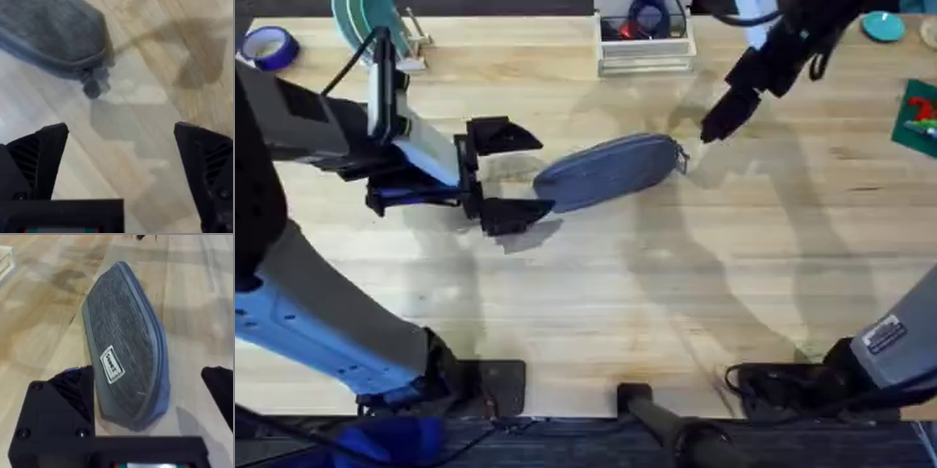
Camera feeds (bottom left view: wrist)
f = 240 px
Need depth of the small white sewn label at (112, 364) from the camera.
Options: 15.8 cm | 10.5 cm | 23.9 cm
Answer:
23.9 cm
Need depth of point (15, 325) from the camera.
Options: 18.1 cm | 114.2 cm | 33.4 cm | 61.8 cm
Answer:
33.4 cm
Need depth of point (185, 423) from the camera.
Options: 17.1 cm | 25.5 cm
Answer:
25.5 cm
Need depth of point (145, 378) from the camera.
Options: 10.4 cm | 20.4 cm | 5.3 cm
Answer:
20.4 cm
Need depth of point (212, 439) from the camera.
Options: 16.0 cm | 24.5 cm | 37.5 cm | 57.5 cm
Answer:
24.5 cm
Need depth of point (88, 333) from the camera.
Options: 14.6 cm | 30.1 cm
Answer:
30.1 cm
